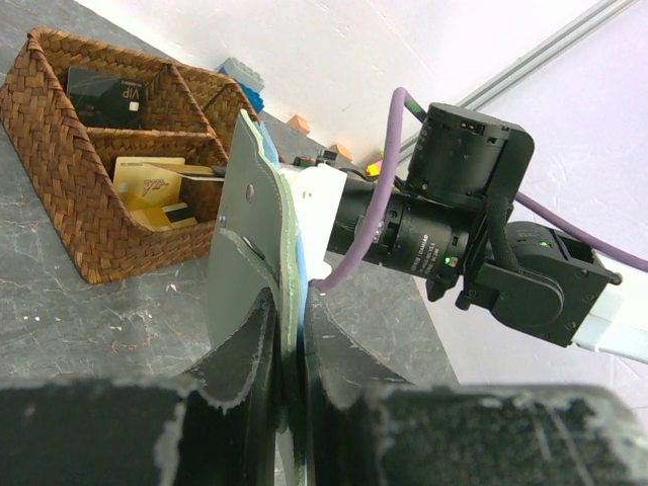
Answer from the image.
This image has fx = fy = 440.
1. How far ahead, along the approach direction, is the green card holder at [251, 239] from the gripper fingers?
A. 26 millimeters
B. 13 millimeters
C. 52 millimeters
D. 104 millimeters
A.
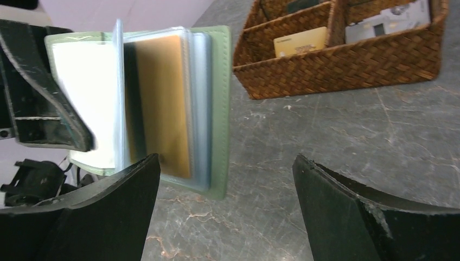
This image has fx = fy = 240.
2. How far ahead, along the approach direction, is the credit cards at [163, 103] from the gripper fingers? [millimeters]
20 millimeters.
